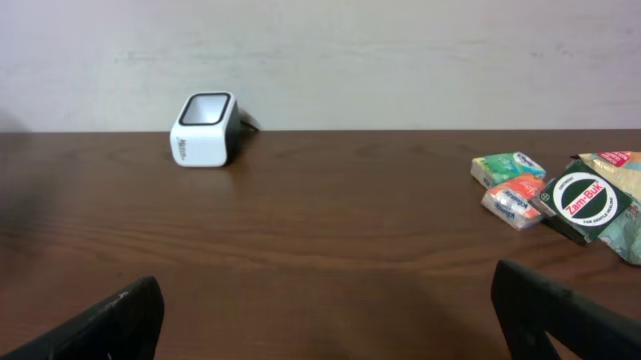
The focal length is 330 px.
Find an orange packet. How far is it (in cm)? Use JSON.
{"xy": [513, 200], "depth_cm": 36.2}
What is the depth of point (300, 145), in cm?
56.6
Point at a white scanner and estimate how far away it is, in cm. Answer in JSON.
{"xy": [205, 129], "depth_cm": 47.9}
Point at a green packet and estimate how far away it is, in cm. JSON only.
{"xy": [509, 167], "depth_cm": 41.7}
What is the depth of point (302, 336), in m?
0.260
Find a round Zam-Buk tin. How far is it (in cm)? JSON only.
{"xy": [583, 196], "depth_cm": 32.7}
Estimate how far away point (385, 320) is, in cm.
26.9
